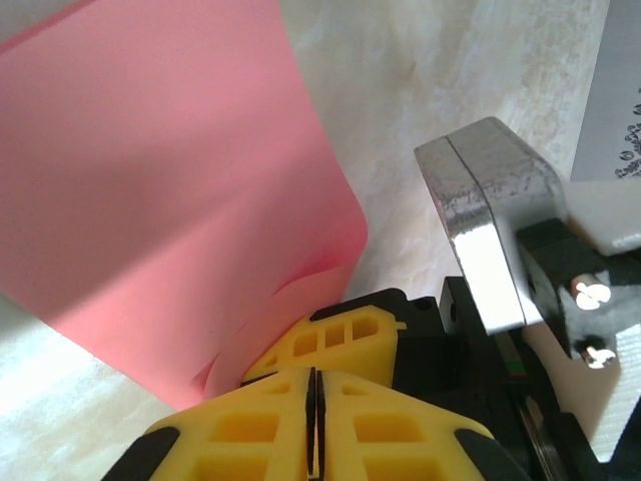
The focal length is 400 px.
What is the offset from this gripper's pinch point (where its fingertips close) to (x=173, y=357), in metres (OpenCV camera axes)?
(-0.045, 0.001, 0.030)

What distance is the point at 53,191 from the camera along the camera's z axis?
0.285 feet

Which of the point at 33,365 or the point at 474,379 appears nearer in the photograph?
the point at 33,365

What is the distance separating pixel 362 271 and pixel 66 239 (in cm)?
12.9

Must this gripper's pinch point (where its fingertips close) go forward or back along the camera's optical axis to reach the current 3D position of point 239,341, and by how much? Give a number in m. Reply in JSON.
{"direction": "forward", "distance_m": 0.047}

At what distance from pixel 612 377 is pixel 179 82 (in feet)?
0.442

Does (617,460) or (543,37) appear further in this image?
(543,37)

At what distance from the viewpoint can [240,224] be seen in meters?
0.128

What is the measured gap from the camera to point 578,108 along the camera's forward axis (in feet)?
1.399

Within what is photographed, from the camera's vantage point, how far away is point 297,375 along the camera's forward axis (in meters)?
0.085

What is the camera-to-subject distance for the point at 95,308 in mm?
101

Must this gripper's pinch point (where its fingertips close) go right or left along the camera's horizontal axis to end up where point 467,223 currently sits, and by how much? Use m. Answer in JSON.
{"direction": "right", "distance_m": 0.032}

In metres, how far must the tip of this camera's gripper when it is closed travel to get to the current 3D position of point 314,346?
0.055

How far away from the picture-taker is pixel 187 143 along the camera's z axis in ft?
0.351

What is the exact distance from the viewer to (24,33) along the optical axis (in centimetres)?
7.6

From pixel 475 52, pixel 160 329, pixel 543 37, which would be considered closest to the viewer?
pixel 160 329

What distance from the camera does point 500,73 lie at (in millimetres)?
247

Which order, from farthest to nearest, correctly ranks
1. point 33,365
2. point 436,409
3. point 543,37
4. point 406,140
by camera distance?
point 543,37, point 406,140, point 33,365, point 436,409

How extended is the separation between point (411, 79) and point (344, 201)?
6.5cm

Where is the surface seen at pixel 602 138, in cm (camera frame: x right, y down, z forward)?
(38.4, -14.0, 51.9)

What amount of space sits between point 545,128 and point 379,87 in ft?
0.889

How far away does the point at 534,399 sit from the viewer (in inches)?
4.47

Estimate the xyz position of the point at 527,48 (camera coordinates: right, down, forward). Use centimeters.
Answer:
(14.7, -13.4, 26.8)

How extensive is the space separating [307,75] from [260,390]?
0.101 metres

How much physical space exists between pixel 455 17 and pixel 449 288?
5.28 inches

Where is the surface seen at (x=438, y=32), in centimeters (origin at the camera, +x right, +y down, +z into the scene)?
(5.8, -9.8, 18.2)
